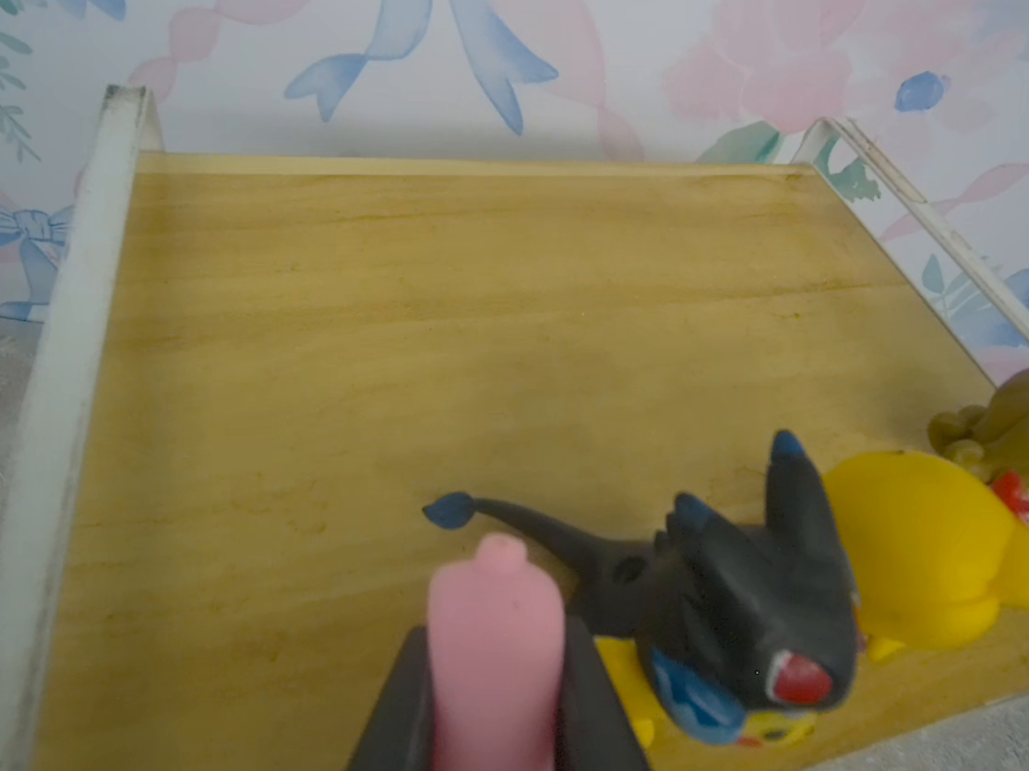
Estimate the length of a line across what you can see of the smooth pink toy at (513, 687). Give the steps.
Actual span ≈ 1.6 cm
Edge pixels: (433, 685), (558, 689)
Apparent span = sqrt((558 - 433)^2 + (689 - 685)^2) = 125 px
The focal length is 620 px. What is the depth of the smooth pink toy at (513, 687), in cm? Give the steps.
Depth = focal length * actual span / apparent span = 620 * 1.6 / 125 = 7.9 cm
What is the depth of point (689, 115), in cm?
41.4
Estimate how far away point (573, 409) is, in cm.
18.0
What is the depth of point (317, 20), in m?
0.373
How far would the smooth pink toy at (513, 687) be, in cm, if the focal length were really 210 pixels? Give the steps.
Depth = focal length * actual span / apparent span = 210 * 1.6 / 125 = 2.7 cm
